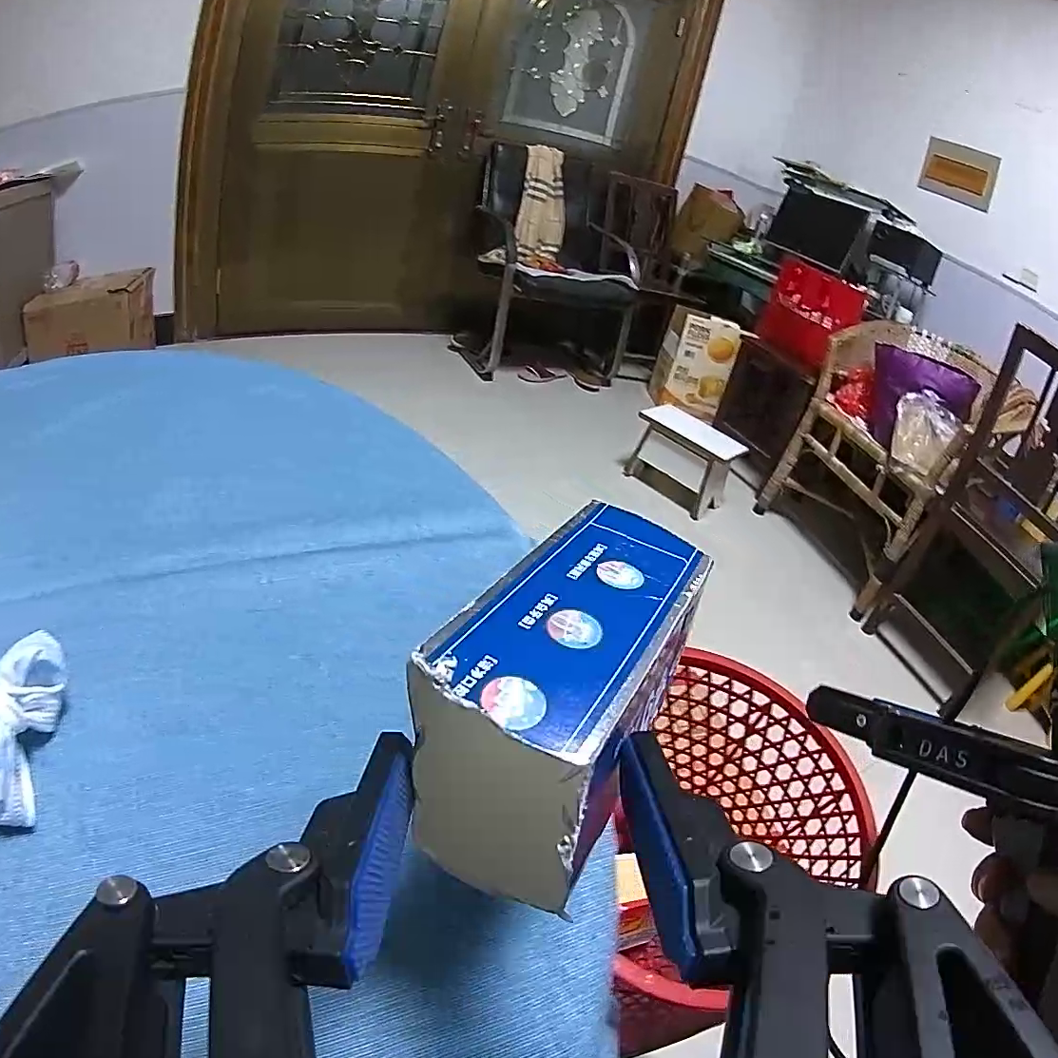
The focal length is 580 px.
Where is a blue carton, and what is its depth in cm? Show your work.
Location: (561, 697)
Opposite edges: (424, 641), (624, 733)
Apparent size = √((624 − 424)² + (733 − 641)²) = 220 px
Physical size ≈ 4.1 cm
Depth = focal length × physical size ÷ apparent size = 580 × 4.1 ÷ 220 = 10.8 cm
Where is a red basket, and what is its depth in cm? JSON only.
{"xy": [760, 763], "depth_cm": 37.5}
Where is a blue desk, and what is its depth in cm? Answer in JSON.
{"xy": [181, 516], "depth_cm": 31.6}
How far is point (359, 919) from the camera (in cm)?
6.9
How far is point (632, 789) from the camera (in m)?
0.103
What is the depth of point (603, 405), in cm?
218.5
